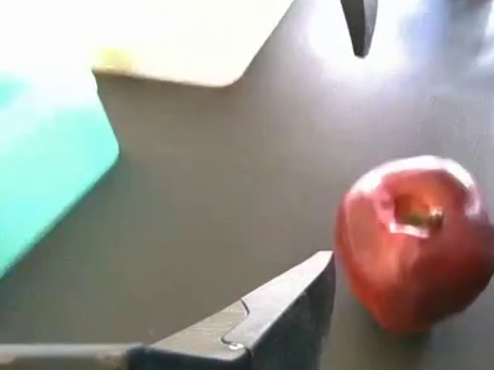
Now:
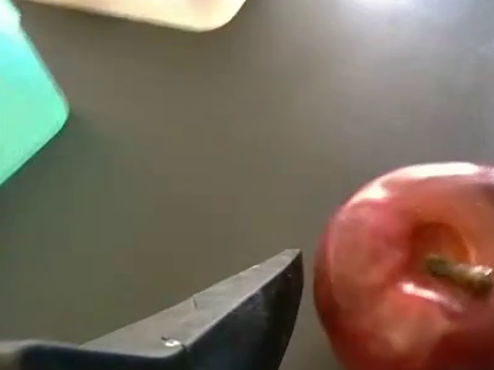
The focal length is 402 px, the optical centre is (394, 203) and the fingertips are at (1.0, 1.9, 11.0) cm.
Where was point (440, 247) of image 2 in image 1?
[412, 208]
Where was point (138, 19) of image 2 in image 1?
[168, 80]
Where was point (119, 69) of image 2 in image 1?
[156, 119]
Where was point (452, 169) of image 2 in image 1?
[417, 164]
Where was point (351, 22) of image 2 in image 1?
[332, 76]
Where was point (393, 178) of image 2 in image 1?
[380, 172]
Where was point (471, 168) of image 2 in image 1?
[429, 163]
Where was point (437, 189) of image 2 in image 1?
[408, 175]
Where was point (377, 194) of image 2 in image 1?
[370, 181]
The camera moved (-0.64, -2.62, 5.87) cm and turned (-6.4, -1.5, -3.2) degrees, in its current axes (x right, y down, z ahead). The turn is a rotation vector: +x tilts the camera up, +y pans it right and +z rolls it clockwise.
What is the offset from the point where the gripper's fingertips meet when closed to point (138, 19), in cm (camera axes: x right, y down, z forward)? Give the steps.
Same point in image 1: (168, 80)
Lens distortion: small
Without the rotation = (168, 80) rotated by (6.4, 1.5, 3.2) degrees = (181, 18)
Parallax in x = 181 - 138 = 43 px
Pixels from centre = 181 - 394 = -213 px
Depth = (focal length · move right - pixels from centre · move ahead) / parallax = (402 · (-0.64) - (-213) · 5.87) / 43 = (-257.28 - (-1250.31)) / 43 = 993.03 / 43 = 23.1 cm
Right of the camera ≈ -14.9 cm
Down from the camera ≈ -10.8 cm
Offset = (right, down, depth) - fingertips = (-14.9, -10.8, 23.1) - (1.0, 1.9, 11.0) = (-15.9, -12.7, 12.1) cm
Between the fingers? no
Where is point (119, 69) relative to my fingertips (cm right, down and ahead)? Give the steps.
Same point in image 1: (156, 119)
Lens distortion: small
Without the rotation = (156, 119) rotated by (6.4, 1.5, 3.2) degrees = (169, 59)
Parallax in x = 169 - 119 = 50 px
Pixels from centre = 169 - 394 = -225 px
Depth = (focal length · move right - pixels from centre · move ahead) / parallax = (402 · (-0.64) - (-225) · 5.87) / 50 = (-257.28 - (-1320.75)) / 50 = 1063.47 / 50 = 21.3 cm
Right of the camera ≈ -14.8 cm
Down from the camera ≈ -7.2 cm
Offset = (right, down, depth) - fingertips = (-14.8, -7.2, 21.3) - (1.0, 1.9, 11.0) = (-15.8, -9.1, 10.3) cm
Between the fingers? no
